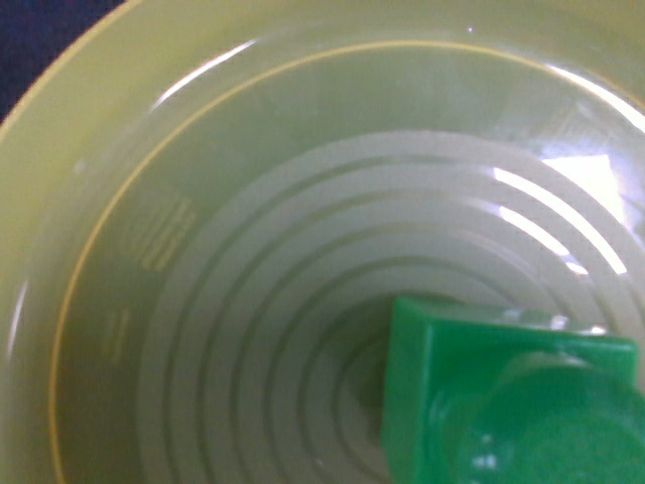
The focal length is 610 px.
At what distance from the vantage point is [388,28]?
0.417 feet

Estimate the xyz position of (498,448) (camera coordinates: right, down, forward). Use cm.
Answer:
(2.1, 2.5, 7.5)

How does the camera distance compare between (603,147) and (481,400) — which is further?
(603,147)

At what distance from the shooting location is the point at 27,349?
0.13 m

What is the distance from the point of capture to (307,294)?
0.13m

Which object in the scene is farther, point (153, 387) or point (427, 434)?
point (153, 387)

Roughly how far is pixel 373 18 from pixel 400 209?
1.55 inches

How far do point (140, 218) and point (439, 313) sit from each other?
0.07 metres

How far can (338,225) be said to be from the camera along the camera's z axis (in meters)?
0.13

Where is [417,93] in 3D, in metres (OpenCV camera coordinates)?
(0.020, -0.031, 0.128)

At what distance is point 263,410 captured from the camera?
0.13m

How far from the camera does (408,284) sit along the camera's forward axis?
0.421 feet

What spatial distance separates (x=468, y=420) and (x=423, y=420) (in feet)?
0.04

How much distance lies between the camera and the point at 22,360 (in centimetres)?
12.7

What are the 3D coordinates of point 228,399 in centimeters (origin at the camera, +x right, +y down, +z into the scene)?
(-2.0, 3.3, 12.9)

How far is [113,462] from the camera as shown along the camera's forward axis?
0.13m

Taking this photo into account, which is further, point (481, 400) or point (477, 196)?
point (477, 196)

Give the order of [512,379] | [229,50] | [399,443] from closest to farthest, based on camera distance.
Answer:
[512,379] → [399,443] → [229,50]

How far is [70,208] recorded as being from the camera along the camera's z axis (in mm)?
126

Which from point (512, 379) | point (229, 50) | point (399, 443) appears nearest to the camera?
point (512, 379)

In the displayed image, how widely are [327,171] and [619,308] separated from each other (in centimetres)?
6.7

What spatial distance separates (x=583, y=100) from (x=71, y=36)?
109 mm

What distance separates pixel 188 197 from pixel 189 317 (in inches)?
0.99
